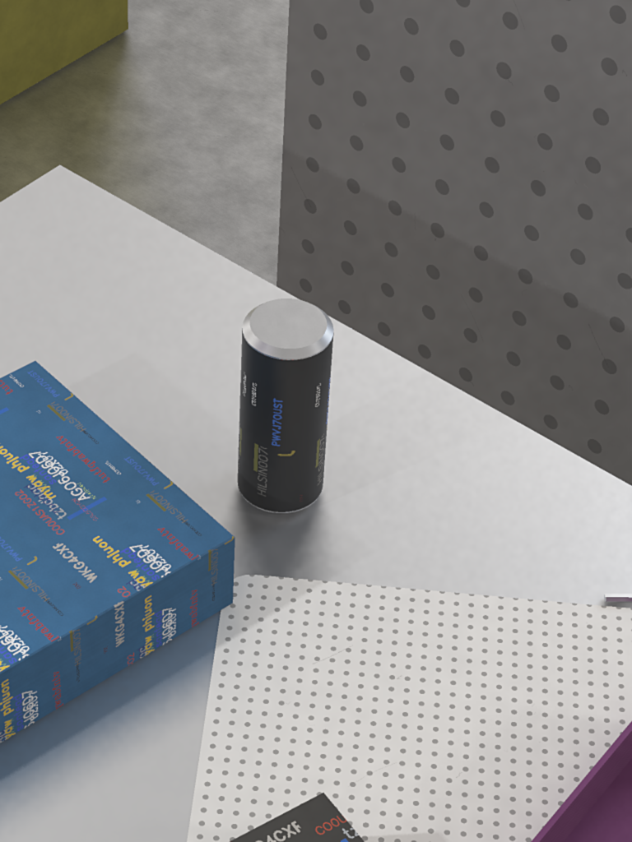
Q: Compare the depth of the can seen at (284, 404) and the spot at (531, 384); which is closer to the camera?
A: The can seen at (284, 404).
Q: Compare the depth of the spot at (314, 635) and the spot at (11, 159); which is closer to the camera?
A: The spot at (314, 635).
Q: Compare the depth of the spot at (278, 826) and the spot at (43, 374); which is closer to the camera?
A: The spot at (278, 826).
Q: Would the spot at (299, 389) be more than 0.51 metres from the camera in this shot? (Y/N)
A: Y.
Q: how far between the spot at (11, 159) and the can seen at (284, 404)
No need to be exact.
A: 1.9 metres.
Q: Judging from the image, how far is the spot at (278, 826) from the spot at (531, 384)? No need to be exact.
A: 0.8 metres.
